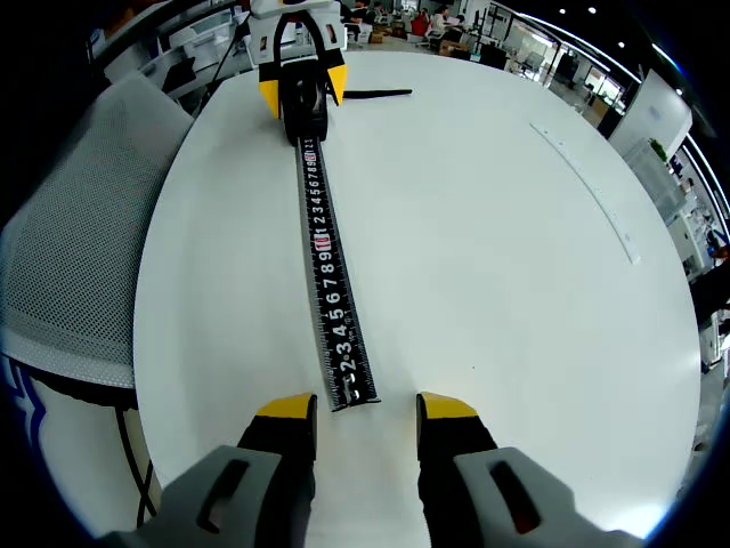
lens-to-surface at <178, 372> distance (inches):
4.8
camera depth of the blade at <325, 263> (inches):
5.9
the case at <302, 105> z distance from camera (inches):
6.9
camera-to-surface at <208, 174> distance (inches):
7.9
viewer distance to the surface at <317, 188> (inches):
7.0
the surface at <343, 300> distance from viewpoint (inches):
5.5
